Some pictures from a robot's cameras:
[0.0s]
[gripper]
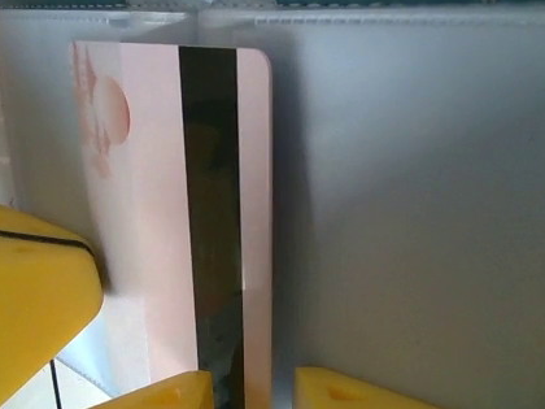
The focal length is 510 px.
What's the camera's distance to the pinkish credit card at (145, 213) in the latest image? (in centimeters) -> The camera is 10.1 cm from the pinkish credit card at (145, 213) in the latest image.
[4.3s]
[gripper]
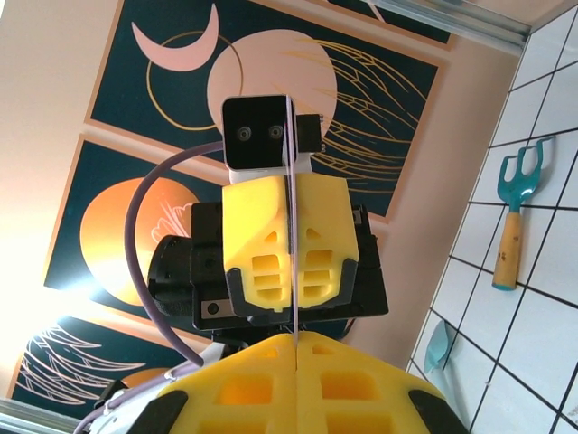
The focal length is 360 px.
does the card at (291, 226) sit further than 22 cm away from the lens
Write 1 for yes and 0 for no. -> 0
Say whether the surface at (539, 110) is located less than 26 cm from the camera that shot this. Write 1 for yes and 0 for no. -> 0
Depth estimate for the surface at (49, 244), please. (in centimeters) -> Close to 69.8 cm.
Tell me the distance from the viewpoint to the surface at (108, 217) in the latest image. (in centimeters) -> Depth: 69.5 cm.
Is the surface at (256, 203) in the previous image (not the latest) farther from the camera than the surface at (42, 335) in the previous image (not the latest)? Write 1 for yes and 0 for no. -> 0
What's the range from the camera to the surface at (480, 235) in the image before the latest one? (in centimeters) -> Estimated at 6.7 cm.
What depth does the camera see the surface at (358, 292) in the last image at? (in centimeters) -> I'd estimate 18.1 cm.
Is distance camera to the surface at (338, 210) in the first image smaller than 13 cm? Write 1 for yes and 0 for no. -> 1
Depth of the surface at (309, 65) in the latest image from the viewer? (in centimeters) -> The camera is 68.5 cm from the surface at (309, 65) in the latest image.
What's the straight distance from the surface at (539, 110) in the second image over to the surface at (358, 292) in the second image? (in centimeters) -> Roughly 50.6 cm in a straight line.
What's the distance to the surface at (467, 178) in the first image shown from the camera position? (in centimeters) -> Its depth is about 6.6 cm.
